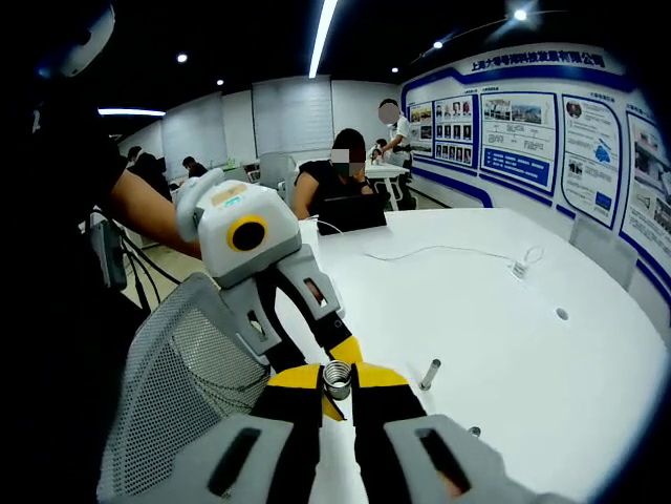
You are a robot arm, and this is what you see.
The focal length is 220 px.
What's the depth to the pin at column 430, row 372? Report lengths in m. Digits only. Answer: 0.22
Could you estimate how far the spot at pixel column 448, row 102 is from the camera? Report lengths in m. Digits only. Answer: 2.44
Give me the range from the camera to the spot at pixel column 209, row 331. Report lengths in m. Digits only. Answer: 0.25
What's the depth of the spot at pixel column 284, row 127 in this frame? Report lengths in m. Digits only. Answer: 3.86
how far apart the pin at column 430, row 372 and the spot at pixel column 485, row 196
Report lengths in m. Digits only. Answer: 2.98
i need the depth for the spot at pixel column 379, row 327
Report lengths in m. Digits only. Answer: 0.35
depth of the spot at pixel column 494, row 186
Report lengths in m. Digits only. Answer: 2.15
Camera-to-spot at pixel column 485, row 196 range? Report lengths in m. Digits only. Answer: 2.37
